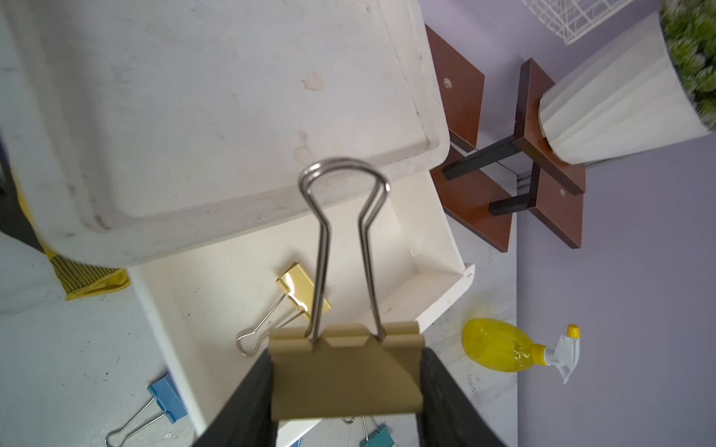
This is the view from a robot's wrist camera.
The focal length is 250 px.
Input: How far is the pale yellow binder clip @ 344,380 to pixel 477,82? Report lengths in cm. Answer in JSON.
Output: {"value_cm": 48.6}
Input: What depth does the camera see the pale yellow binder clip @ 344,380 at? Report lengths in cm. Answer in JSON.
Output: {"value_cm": 7.8}
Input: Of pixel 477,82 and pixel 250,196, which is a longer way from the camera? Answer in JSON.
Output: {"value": "pixel 477,82"}
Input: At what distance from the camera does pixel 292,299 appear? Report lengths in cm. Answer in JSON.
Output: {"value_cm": 23.0}
